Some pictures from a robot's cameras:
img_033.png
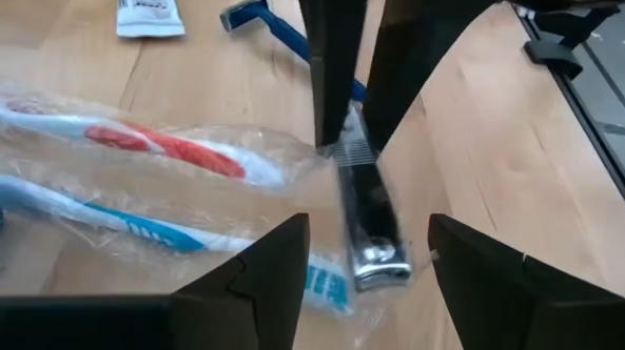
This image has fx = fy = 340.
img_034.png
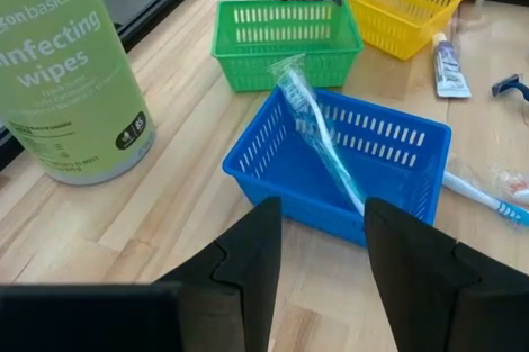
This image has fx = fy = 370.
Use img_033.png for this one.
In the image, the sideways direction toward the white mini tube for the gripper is left.
